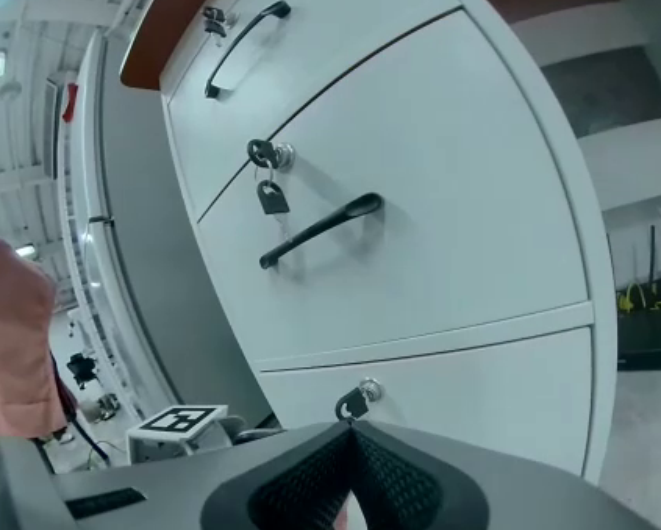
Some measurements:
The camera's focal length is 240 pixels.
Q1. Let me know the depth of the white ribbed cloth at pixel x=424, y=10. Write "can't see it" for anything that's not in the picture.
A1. can't see it

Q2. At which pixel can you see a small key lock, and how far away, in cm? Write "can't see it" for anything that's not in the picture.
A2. x=357, y=401, 16.0 centimeters

